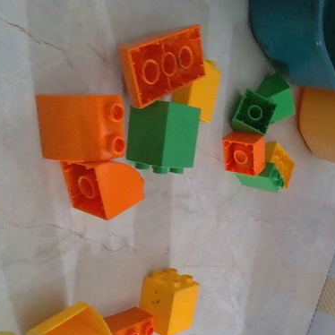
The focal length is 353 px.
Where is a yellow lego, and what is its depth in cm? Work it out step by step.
Location: (172, 300)
Endpoints: (140, 297), (195, 307)
Size in pixels = √((195 − 140)² + (307 − 297)²) = 56 px
Actual size ≈ 4.3 cm
Depth = focal length × actual size ÷ size in pixels = 353 × 4.3 ÷ 56 = 27.1 cm
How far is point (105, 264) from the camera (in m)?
0.236
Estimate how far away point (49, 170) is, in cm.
18.7
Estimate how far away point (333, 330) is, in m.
0.801
